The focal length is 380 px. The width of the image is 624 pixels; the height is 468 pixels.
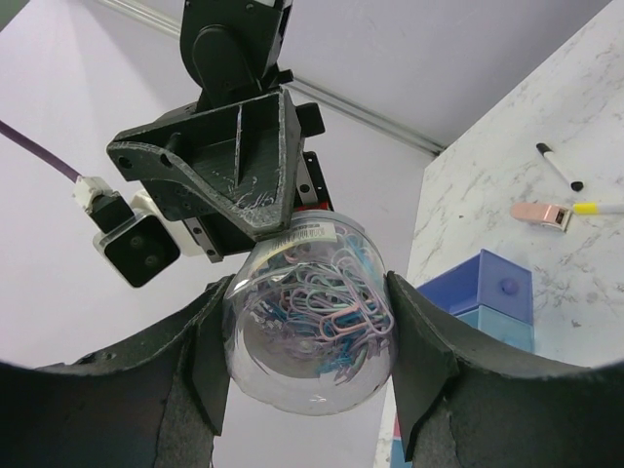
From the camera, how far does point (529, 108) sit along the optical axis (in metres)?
0.619

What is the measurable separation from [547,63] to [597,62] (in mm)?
114

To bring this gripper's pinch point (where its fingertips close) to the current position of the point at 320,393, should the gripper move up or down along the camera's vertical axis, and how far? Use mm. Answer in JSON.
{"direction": "down", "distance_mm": 29}

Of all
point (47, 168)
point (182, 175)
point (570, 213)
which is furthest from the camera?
point (47, 168)

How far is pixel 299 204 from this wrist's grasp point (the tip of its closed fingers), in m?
0.091

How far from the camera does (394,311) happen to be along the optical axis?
0.124m

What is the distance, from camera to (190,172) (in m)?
0.169

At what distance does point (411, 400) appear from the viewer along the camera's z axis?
10.4 cm

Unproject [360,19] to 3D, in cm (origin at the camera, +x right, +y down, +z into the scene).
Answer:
(8.2, -41.2, 72.6)

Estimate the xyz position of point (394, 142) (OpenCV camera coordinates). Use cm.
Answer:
(19.0, -22.9, 94.5)

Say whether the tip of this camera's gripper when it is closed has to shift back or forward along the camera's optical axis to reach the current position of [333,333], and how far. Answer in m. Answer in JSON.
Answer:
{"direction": "back", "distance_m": 0.037}

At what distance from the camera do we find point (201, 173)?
175 mm

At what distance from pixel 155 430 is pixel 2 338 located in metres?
0.669

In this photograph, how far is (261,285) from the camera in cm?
11.3

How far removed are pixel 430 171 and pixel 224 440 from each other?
2.321ft

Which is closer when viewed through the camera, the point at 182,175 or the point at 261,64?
the point at 182,175

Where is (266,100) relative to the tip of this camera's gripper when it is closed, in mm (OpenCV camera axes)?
(-22, -82, 31)

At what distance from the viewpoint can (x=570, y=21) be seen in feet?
2.088

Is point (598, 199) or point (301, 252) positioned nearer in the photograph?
point (301, 252)

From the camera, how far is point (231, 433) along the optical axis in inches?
24.24

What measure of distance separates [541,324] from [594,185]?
17.3 centimetres

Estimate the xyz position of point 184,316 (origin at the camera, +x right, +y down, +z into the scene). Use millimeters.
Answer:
(-35, 21, 101)

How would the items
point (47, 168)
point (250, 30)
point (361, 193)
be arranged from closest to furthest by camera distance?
point (250, 30) < point (47, 168) < point (361, 193)

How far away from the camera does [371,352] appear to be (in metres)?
0.114

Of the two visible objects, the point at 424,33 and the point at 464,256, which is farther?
the point at 424,33

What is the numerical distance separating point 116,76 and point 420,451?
0.865 metres

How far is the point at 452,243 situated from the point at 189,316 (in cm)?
65.6
